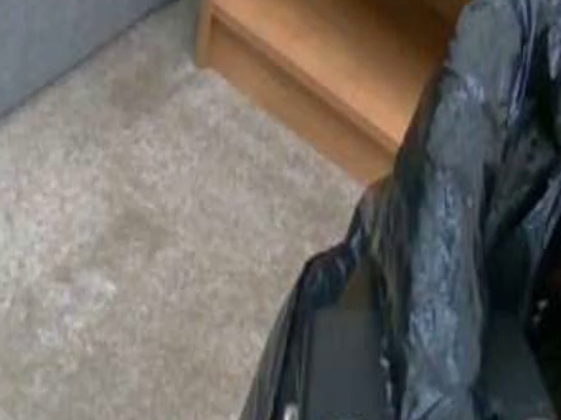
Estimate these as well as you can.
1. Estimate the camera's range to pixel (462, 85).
It's about 12.6 cm away.
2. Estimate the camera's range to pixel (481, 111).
It's about 12.3 cm away.
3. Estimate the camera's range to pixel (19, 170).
It's about 58.4 cm away.
